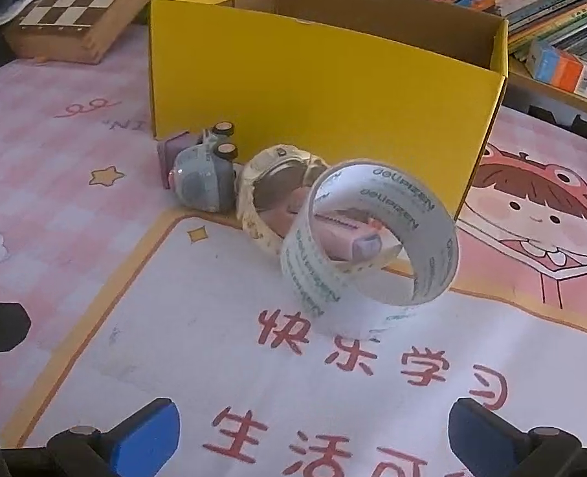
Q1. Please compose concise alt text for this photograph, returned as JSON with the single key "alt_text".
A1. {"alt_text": "A roll of tape and several small objects in front of a yellow box on a table covering printed with Chinese characters and cartoon artwork."}

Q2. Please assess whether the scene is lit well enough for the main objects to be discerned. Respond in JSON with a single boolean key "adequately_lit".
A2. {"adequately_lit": true}

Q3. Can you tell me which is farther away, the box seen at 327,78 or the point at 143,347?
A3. The box seen at 327,78.

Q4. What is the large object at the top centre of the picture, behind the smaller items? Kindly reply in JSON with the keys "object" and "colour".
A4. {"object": "open box", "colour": "yellow"}

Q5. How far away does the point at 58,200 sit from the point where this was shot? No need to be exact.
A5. About 12 inches.

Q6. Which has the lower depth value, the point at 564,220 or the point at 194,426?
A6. The point at 194,426.

